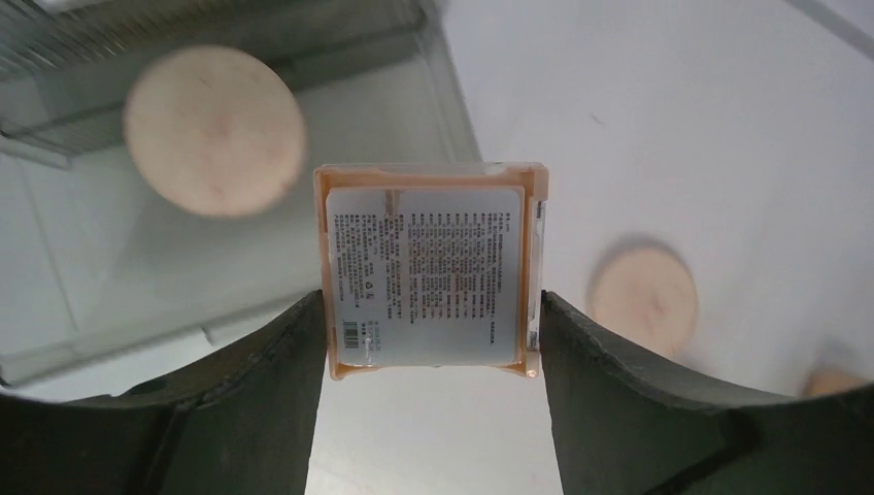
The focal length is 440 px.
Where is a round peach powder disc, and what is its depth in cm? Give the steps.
Position in the image: (213, 119)
Edge pixels: (125, 131), (304, 131)
Span in the image = 304 − 125 = 179 px
Physical span ≈ 9.0 cm
Depth = focal length × physical span / span in the image = 440 × 9.0 / 179 = 22.1 cm
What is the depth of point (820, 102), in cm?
37.6
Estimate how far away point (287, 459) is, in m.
0.10
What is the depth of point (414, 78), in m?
0.32
